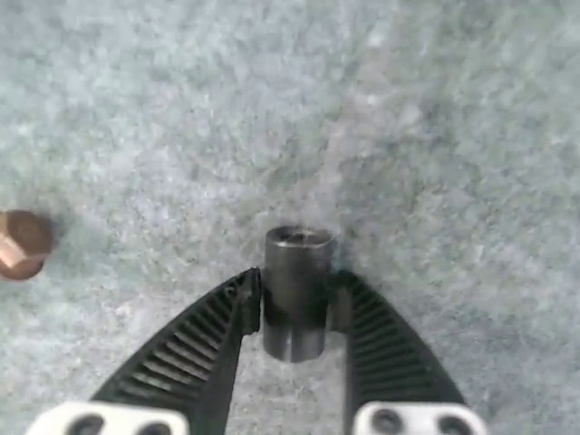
Query: Can you estimate how wide the dark hollow sleeve at (297, 312) actually is? Use inches.
Result: 0.7 inches
Query: Length of the dark hollow sleeve at (297, 312) (longest side)? Use inches.
Result: 1.5 inches
Query: Camera-to-dark hollow sleeve at (297, 312) range? Use inches.
Result: 4.4 inches
Query: What's the camera's distance to the copper bolt at (20, 243)? Use inches.
Result: 4.2 inches
